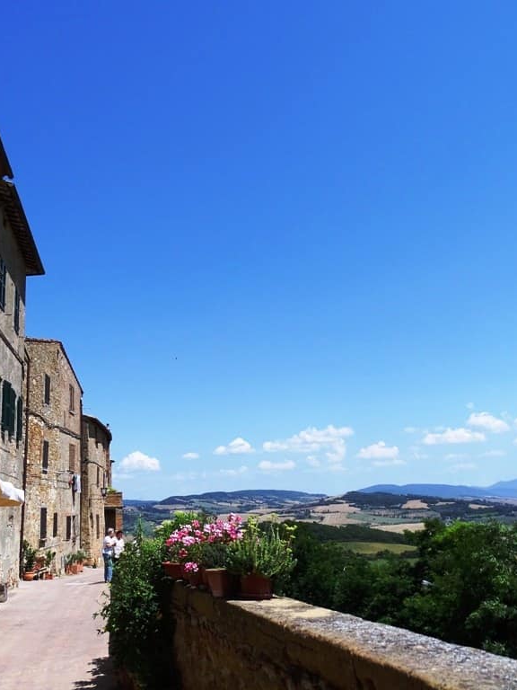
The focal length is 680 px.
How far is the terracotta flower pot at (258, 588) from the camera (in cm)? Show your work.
Edges: (240, 586), (272, 586)
Physical span ~ 24.3 cm
Span in the image = 272 - 240 = 32 px
Distance = focal length * physical span / span in the image = 680 * 24.3 / 32 = 516.4 cm
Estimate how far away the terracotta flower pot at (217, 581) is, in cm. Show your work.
Edges: (217, 568), (217, 598)
Physical span ~ 23.0 cm
Span in the image = 598 - 568 = 30 px
Distance = focal length * physical span / span in the image = 680 * 23.0 / 30 = 521.3 cm
